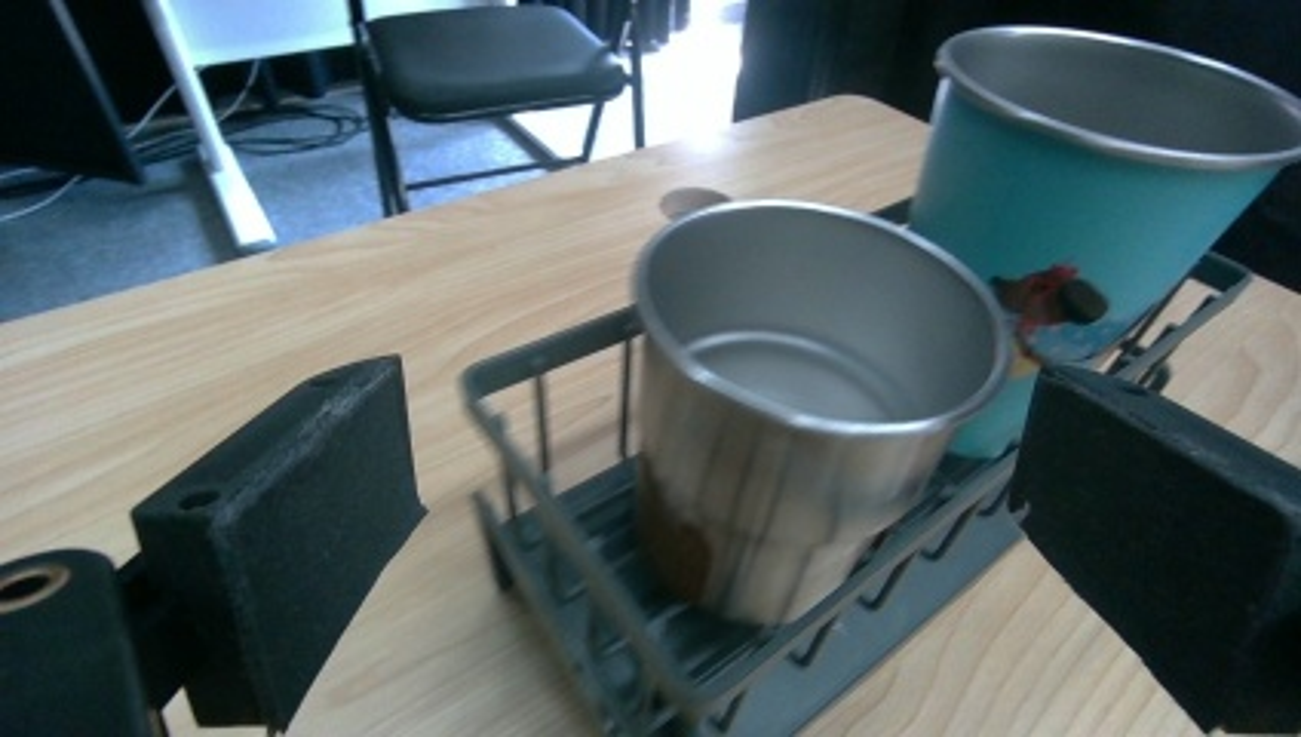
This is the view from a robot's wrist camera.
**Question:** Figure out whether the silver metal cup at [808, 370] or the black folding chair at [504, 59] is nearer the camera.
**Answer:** the silver metal cup

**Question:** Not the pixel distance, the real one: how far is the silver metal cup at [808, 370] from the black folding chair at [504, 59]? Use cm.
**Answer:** roughly 101.6 cm

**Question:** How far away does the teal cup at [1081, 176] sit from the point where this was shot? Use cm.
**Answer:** roughly 14.7 cm

